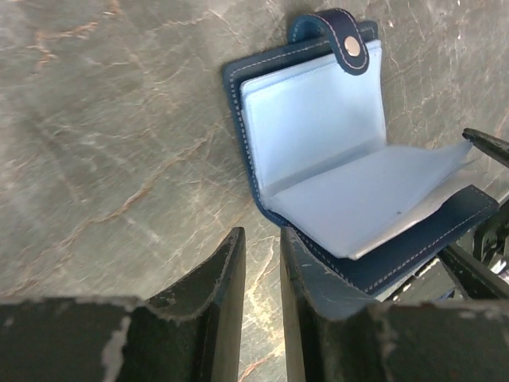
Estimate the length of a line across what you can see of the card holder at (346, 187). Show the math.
Physical size ~ 12.1 cm
Opposite edges: (275, 49), (423, 260)
Apparent size = sqrt((423 - 275)**2 + (260 - 49)**2) = 258 px
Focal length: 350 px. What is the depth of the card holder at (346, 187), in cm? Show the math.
Depth = focal length * physical size / apparent size = 350 * 12.1 / 258 = 16.4 cm
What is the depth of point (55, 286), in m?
0.15
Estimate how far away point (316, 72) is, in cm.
18.0
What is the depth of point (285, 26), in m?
0.17
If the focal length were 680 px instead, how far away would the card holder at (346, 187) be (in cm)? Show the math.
Depth = focal length * physical size / apparent size = 680 * 12.1 / 258 = 31.9 cm
